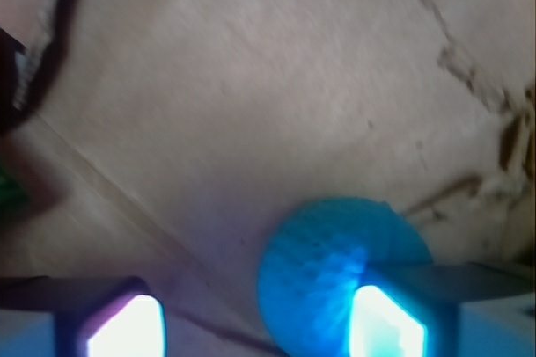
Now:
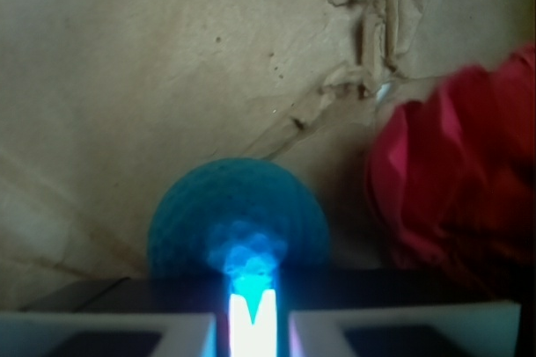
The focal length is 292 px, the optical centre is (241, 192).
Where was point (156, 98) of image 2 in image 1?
[301, 171]
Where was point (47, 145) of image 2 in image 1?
[185, 198]
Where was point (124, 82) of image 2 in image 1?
[273, 152]
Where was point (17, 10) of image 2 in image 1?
[175, 65]
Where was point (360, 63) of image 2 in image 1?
[505, 167]
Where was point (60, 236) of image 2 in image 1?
[178, 282]
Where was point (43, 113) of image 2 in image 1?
[187, 169]
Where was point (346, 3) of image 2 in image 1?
[500, 111]
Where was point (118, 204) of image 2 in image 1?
[242, 262]
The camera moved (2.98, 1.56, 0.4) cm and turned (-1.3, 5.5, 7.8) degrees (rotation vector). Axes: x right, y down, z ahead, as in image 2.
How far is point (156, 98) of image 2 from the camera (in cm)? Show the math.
Match in image 1: (301, 171)
Lens distortion: small
Without the rotation = (301, 171) rotated by (1.3, -5.5, -7.8) degrees = (269, 159)
Disparity in x = 269 - 156 = 113 px
Pixels from centre = 269 - 241 = 28 px
Depth = (focal length · move right - pixels from centre · move ahead) / disparity = (292 · 2.98 - 28 · 0.4) / 113 = (870.16 - 11.2) / 113 = 858.96 / 113 = 7.6 cm
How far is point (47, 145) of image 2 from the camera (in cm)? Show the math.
Match in image 1: (185, 198)
Lens distortion: too large to triangulate
Estimated depth ≈ 7.8 cm
